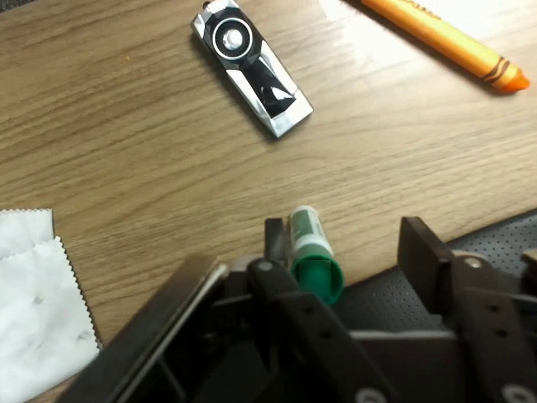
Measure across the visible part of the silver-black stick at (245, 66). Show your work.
Actual size: about 2.9 cm
Opposite edges: (229, 79), (271, 48)
Apparent size = sqrt((271 - 229)^2 + (79 - 48)^2) = 52 px
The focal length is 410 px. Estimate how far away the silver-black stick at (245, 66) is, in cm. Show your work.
Distance = focal length * actual size / apparent size = 410 * 2.9 / 52 = 22.9 cm
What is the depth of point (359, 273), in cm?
25.6
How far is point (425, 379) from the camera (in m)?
0.084
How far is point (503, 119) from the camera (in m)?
0.238
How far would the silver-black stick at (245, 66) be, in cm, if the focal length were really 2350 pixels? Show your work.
Distance = focal length * actual size / apparent size = 2350 * 2.9 / 52 = 131.1 cm
